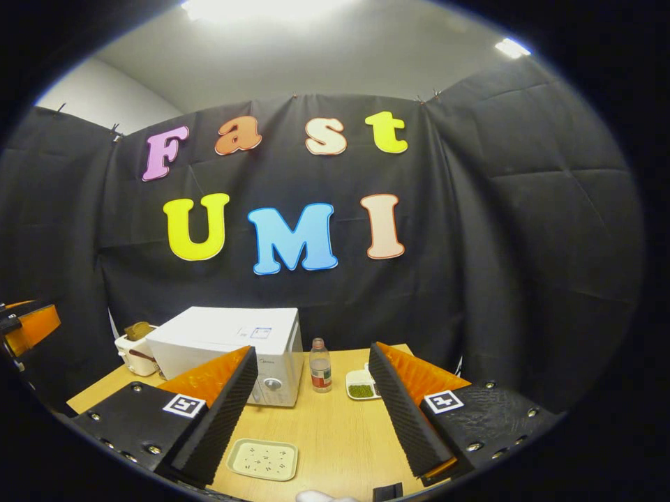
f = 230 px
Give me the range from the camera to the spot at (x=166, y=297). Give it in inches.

approx. 31.0 inches

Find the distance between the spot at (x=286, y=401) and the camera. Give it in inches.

approx. 17.6 inches

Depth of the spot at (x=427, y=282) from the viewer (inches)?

approx. 35.0 inches

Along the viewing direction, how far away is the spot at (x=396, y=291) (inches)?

approx. 35.4 inches

